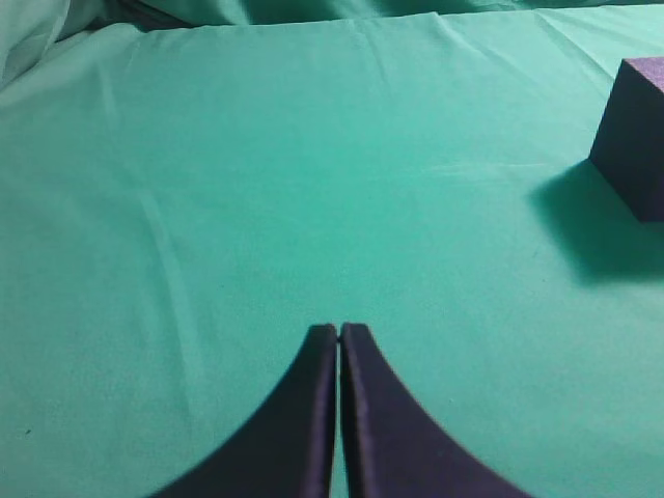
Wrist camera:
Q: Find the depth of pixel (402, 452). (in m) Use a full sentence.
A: Pixel (402, 452) lies at roughly 0.069 m from the camera.
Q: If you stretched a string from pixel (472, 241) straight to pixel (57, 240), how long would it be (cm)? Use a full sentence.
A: In the real scene, pixel (472, 241) and pixel (57, 240) are separated by 27.8 cm, point to point.
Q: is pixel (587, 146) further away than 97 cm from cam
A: no
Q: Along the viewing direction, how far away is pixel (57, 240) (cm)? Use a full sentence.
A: The z-distance from the camera to pixel (57, 240) is 35.1 cm.
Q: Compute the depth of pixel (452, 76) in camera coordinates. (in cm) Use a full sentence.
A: From where the picture was taken, pixel (452, 76) is about 50.2 cm away.
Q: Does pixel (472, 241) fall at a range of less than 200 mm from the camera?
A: no
